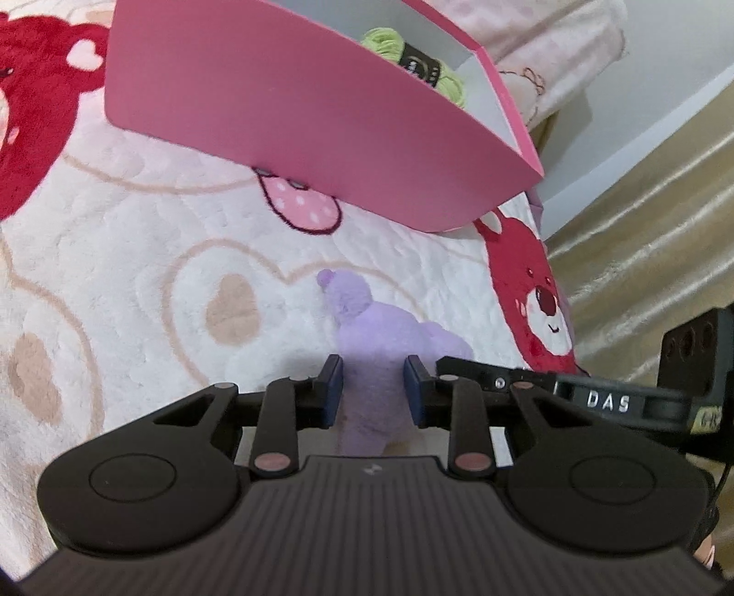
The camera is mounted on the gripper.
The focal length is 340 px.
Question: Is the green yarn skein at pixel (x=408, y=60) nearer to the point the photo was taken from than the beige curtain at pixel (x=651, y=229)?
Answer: Yep

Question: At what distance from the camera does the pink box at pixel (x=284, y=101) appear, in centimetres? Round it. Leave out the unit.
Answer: 15

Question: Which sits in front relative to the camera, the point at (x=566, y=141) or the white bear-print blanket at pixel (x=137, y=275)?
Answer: white bear-print blanket at pixel (x=137, y=275)

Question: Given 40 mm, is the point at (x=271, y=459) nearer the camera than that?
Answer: Nope

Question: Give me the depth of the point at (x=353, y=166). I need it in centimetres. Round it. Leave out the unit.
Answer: 20

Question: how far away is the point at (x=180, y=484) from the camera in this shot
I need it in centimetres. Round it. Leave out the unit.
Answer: 5

